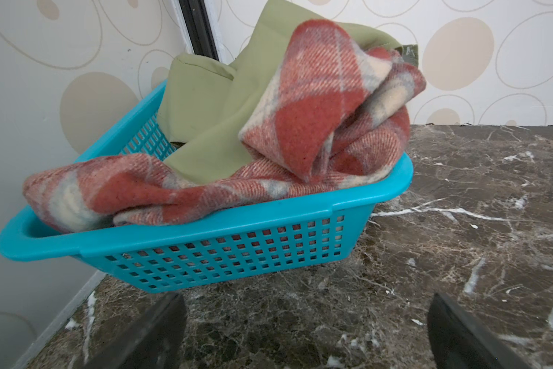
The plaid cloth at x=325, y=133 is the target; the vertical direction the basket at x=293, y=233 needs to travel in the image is up.
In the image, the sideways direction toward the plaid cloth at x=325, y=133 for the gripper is right.
